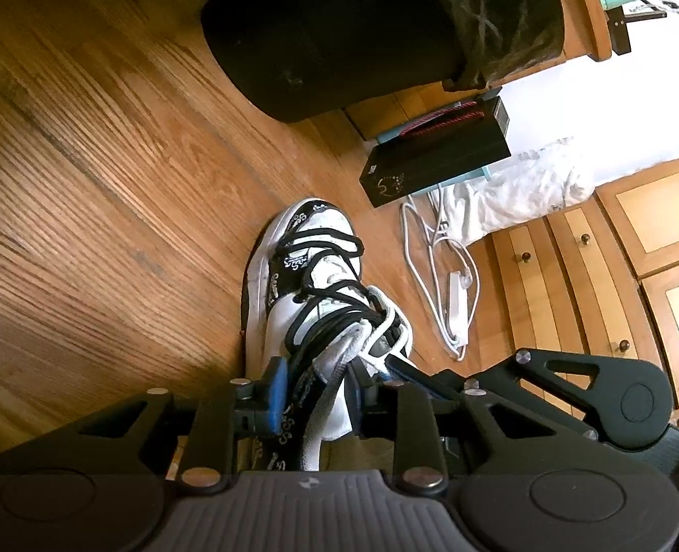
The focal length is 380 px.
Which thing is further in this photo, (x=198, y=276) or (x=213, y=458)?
(x=198, y=276)

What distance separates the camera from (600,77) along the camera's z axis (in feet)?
2.524

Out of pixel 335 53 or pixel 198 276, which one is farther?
pixel 335 53

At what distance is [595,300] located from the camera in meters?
0.878

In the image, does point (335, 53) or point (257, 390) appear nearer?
point (257, 390)

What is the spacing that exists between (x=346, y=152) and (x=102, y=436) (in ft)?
1.713

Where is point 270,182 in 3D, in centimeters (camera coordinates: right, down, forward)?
(-6.3, -8.6, 33.5)

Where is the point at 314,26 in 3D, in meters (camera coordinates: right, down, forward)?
(-0.017, -0.209, 0.268)

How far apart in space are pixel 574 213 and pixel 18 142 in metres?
1.324

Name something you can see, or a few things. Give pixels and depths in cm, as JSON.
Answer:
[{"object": "black bin", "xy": [369, 20], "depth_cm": 25.4}]

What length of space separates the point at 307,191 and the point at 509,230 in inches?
38.95

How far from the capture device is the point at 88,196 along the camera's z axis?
17.0 centimetres

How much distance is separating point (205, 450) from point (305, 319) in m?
0.153

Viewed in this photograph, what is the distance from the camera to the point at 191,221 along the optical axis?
9.33 inches

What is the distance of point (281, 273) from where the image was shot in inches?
9.71

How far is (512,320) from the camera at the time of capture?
3.275 feet

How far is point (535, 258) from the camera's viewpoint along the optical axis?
106.2 cm

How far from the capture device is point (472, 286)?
1.008 m
